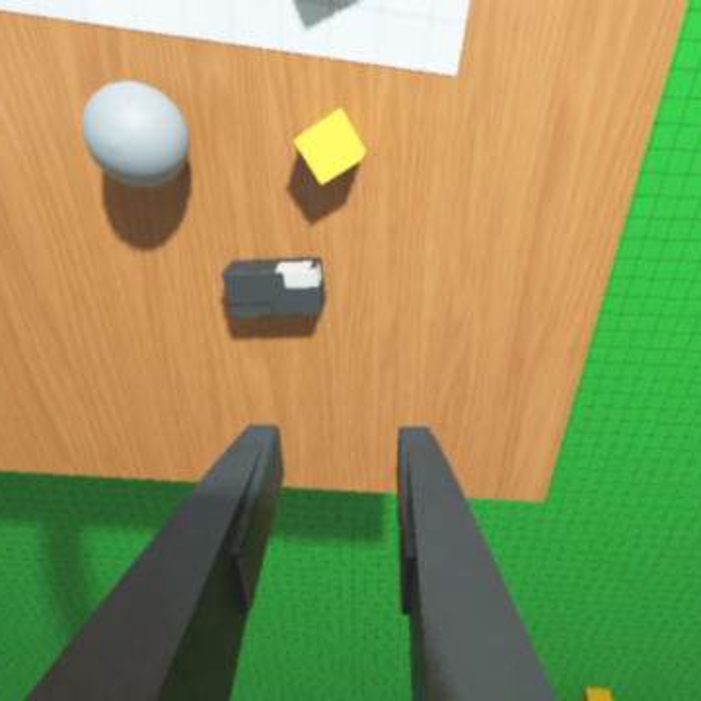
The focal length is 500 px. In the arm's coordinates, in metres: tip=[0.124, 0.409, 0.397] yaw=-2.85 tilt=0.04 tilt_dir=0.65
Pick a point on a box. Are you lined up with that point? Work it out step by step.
Box: at (275, 287)
Spot straight below the gripper: (386, 177)
Offset right in the picture ≈ -0.087 m
Offset up in the picture ≈ -0.081 m
Picture right, in the arm's axes = (cos(yaw), sin(yaw)) = (cos(-2.85), sin(-2.85)) = (-0.958, -0.287)
Picture up, in the arm's axes = (-sin(yaw), cos(yaw)) = (0.287, -0.958)
Move = offset right × picture right + offset up × picture up = -0.087 × (-0.958, -0.287) + (-0.081) × (0.287, -0.958) = (0.060, 0.103) m
Goal = tip + move = (0.124, 0.409) + (0.060, 0.103) = (0.184, 0.512) m
Length of the move = √(0.060² + 0.103²) = 0.119 m
Lined up (within 0.02 m)? 0.119 ≥ 0.02, so no
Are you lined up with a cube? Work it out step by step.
Cube: at (330, 147)
Spot straight below the gripper: (386, 177)
Offset right in the picture ≈ -0.038 m
Offset up in the picture ≈ 0.026 m
Picture right, in the arm's axes = (cos(yaw), sin(yaw)) = (cos(-2.85), sin(-2.85)) = (-0.958, -0.287)
Picture up, in the arm's axes = (-sin(yaw), cos(yaw)) = (0.287, -0.958)
Move = offset right × picture right + offset up × picture up = -0.038 × (-0.958, -0.287) + 0.026 × (0.287, -0.958) = (0.044, -0.014) m
Goal = tip + move = (0.124, 0.409) + (0.044, -0.014) = (0.168, 0.395) m
Length of the move = √(0.044² + (-0.014)²) = 0.046 m
Lined up (within 0.02 m)? 0.046 ≥ 0.02, so no
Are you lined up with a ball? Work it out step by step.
Ball: at (135, 135)
Spot straight below the gripper: (386, 177)
Offset right in the picture ≈ -0.157 m
Offset up in the picture ≈ 0.036 m
Picture right, in the arm's axes = (cos(yaw), sin(yaw)) = (cos(-2.85), sin(-2.85)) = (-0.958, -0.287)
Picture up, in the arm's axes = (-sin(yaw), cos(yaw)) = (0.287, -0.958)
Move = offset right × picture right + offset up × picture up = -0.157 × (-0.958, -0.287) + 0.036 × (0.287, -0.958) = (0.161, 0.011) m
Goal = tip + move = (0.124, 0.409) + (0.161, 0.011) = (0.285, 0.420) m
Length of the move = √(0.161² + 0.011²) = 0.161 m
Lined up (within 0.02 m)? 0.161 ≥ 0.02, so no
